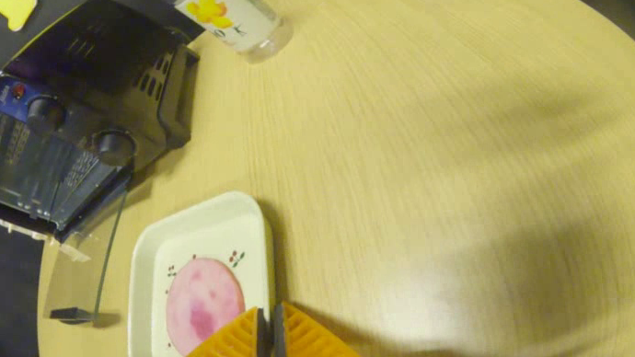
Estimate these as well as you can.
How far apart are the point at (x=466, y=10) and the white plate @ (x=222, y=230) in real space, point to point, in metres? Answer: 0.260 metres
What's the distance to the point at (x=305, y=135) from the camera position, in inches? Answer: 7.6 inches
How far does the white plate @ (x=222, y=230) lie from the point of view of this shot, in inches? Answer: 7.5 inches
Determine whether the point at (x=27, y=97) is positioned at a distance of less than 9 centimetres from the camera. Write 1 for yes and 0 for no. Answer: 0
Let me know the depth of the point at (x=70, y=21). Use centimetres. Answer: 18.3 centimetres
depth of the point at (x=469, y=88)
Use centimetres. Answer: 14.6 centimetres
